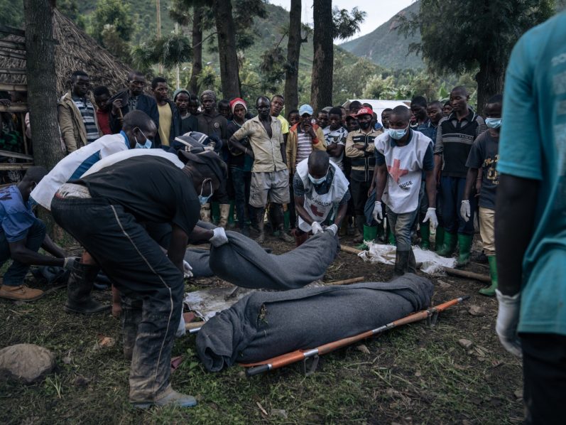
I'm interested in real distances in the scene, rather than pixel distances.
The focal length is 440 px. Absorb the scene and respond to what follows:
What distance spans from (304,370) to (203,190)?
4.60ft

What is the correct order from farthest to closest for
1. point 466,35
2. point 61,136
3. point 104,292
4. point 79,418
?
point 466,35
point 61,136
point 104,292
point 79,418

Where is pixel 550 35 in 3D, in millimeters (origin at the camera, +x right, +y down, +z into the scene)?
(686, -452, 1134)

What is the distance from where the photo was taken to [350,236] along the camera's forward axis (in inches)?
280

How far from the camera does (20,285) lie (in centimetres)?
407

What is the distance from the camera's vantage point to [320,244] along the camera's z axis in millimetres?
4240

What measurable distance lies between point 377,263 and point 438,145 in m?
1.76

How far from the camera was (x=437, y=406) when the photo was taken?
9.03 feet

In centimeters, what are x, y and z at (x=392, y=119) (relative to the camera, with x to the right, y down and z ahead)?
(117, -100, 472)

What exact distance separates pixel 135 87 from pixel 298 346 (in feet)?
14.9

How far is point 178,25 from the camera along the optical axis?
22522 mm

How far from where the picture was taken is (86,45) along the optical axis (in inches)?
353

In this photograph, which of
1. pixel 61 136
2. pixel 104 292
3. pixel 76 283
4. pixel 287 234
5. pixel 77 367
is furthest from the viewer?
pixel 287 234

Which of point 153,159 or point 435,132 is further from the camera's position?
point 435,132

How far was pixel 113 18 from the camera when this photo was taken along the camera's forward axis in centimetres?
2627

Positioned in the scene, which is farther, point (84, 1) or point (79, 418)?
point (84, 1)

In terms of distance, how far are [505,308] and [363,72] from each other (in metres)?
53.6

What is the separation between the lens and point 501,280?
4.44 feet

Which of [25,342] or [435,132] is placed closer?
[25,342]

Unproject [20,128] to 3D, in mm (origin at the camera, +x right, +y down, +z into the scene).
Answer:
(-3547, -1129, 5826)

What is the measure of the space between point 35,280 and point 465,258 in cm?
496

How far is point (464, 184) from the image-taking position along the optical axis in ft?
18.2

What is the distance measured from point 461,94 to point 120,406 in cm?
504
